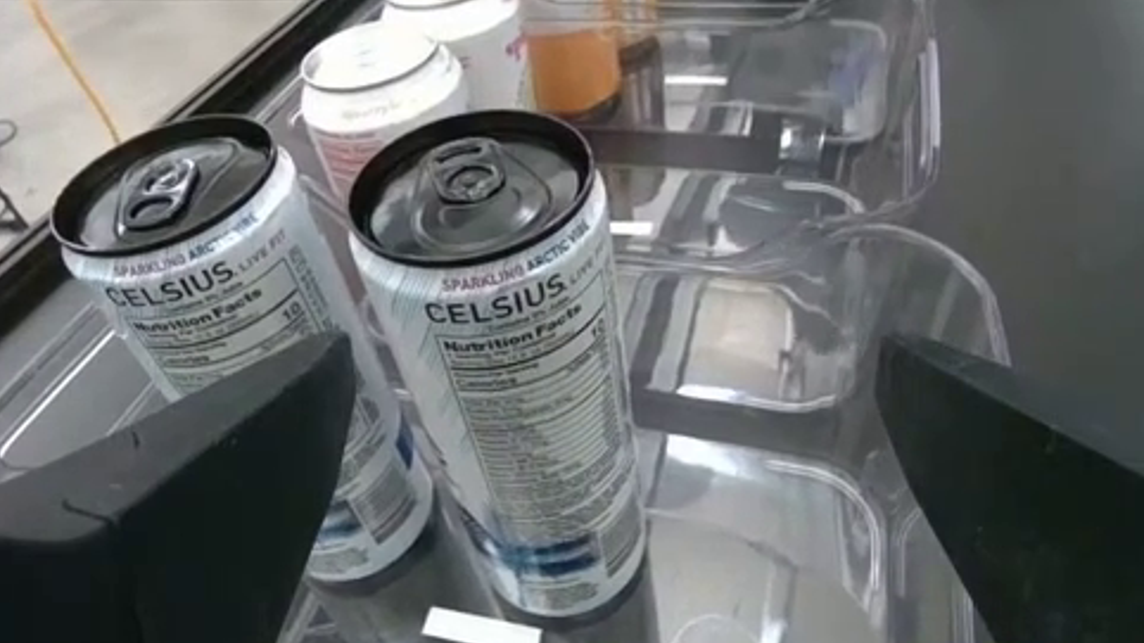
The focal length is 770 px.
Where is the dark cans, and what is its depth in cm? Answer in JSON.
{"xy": [497, 352], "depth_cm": 16.0}
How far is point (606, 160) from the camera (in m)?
0.43
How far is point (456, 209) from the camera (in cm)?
15.9
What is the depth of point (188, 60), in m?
2.83
